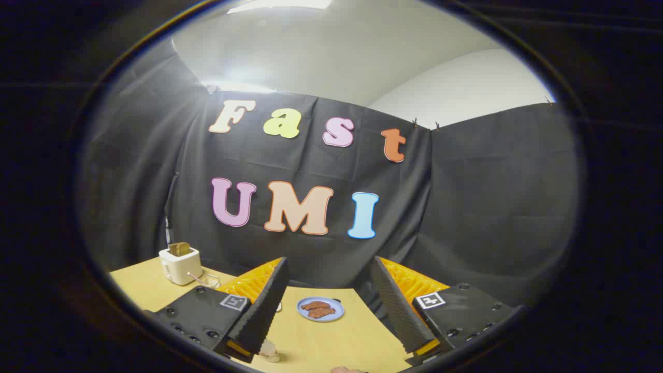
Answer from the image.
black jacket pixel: can't see any black jacket
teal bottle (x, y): teal bottle not visible
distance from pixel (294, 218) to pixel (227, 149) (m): 0.67
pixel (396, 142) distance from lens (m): 1.03
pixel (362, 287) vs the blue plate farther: pixel (362, 287)
